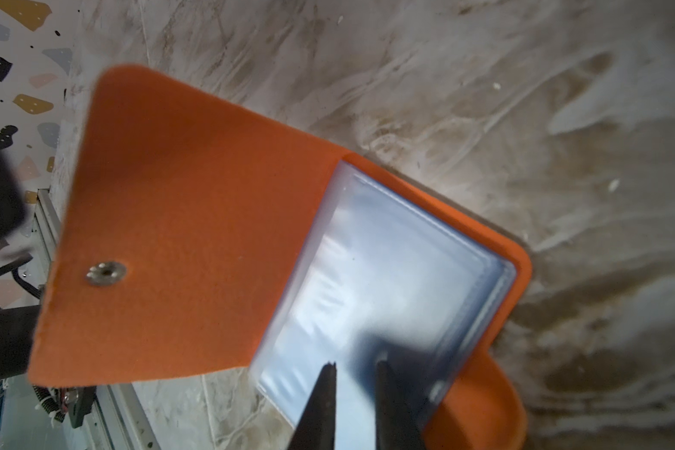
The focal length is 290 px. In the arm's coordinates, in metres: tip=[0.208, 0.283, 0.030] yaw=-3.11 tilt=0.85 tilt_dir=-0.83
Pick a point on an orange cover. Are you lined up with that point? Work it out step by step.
Orange cover: pixel (199, 184)
Spot straight below the gripper: (363, 373)
Error right in the picture ≈ -0.020 m
Error up in the picture ≈ 0.056 m
Picture right, in the arm's axes = (cos(yaw), sin(yaw)) = (cos(-3.11), sin(-3.11)) = (-1.000, -0.032)
Picture up, in the arm's axes = (-sin(yaw), cos(yaw)) = (0.032, -1.000)
Move = error right * picture right + error up * picture up = -0.020 * (-1.000, -0.032) + 0.056 * (0.032, -1.000) = (0.022, -0.055) m
Target = tip + move = (0.208, 0.283) + (0.022, -0.055) = (0.230, 0.228) m
Distance to move = sqrt(0.022^2 + (-0.055)^2) = 0.059 m
Lined up (within 0.02 m)? 0.059 >= 0.02, so no
